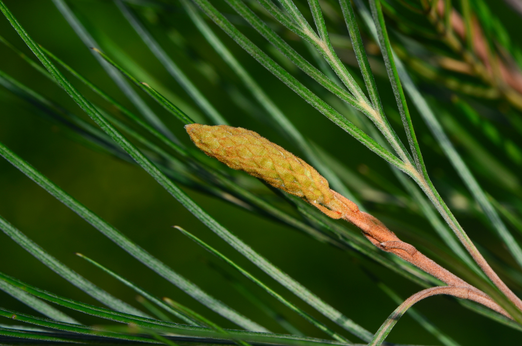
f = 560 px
Relative to the camera, the brown woody stem at (413, 256) sits at a depth of 9.7 centimeters.
The depth offset of the spot at pixel (442, 28) relative to the spot at pixel (289, 169) is 4.8 centimeters.
From the slender green needle at (141, 291) to the immature cone at (266, 163) it is 3.6 centimeters.
The camera's distance to the immature cone comes out to 9.0 centimeters.
The distance between the lens and the slender green needle at (141, 291) is 10.3 centimeters.
The camera sees the spot at pixel (210, 131) at a depth of 8.9 centimeters.
